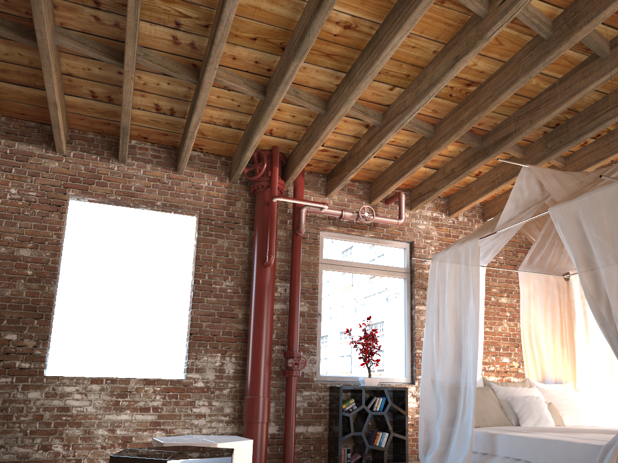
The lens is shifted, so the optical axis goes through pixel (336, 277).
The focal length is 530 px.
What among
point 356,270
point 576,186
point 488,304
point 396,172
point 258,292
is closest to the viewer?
point 576,186

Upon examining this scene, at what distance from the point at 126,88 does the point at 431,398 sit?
378 cm

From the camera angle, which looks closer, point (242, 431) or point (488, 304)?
point (242, 431)

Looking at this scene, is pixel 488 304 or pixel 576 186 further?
pixel 488 304

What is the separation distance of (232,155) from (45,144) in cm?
187

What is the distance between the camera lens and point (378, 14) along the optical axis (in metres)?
3.93

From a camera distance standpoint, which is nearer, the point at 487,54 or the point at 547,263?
the point at 487,54

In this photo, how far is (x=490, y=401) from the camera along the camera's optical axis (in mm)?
4922

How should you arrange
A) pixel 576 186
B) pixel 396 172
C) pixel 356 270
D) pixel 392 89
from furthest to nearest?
pixel 356 270 → pixel 396 172 → pixel 392 89 → pixel 576 186

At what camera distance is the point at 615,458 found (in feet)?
10.2

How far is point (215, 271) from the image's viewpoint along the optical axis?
5.76 m

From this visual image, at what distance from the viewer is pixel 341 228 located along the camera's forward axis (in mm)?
6456

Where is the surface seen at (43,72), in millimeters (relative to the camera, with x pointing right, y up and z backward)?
(-2272, 1592, -4132)

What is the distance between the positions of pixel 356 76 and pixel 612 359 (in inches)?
146

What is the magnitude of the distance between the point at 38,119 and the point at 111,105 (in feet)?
2.80

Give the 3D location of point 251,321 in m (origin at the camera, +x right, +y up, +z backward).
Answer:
(-0.88, -0.46, -5.57)

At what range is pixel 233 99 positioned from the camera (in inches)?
195

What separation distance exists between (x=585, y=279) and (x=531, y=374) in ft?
7.47

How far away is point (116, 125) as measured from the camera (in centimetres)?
539

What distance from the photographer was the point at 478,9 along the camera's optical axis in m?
3.73

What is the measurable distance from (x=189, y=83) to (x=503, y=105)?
9.57 ft

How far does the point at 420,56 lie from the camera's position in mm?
4379

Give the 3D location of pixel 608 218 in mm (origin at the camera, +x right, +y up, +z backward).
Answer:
(1750, 379, -3414)
